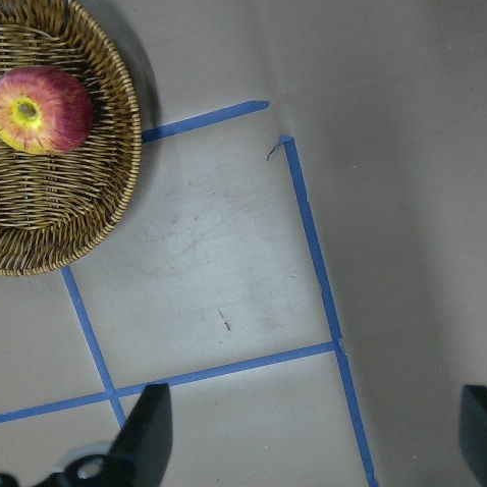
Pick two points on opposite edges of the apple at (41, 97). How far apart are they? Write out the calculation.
True size ≈ 6.5 cm
Edges: (41, 66), (41, 154)
Apparent size = 154 - 66 = 88 px
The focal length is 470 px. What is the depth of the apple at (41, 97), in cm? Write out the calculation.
Depth = focal length · true size / apparent size = 470 · 6.5 / 88 = 34.7 cm
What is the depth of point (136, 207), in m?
0.429
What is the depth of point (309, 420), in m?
0.472
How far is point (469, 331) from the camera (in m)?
0.444
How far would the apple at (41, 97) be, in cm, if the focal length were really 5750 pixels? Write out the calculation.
Depth = focal length · true size / apparent size = 5750 · 6.5 / 88 = 424.7 cm
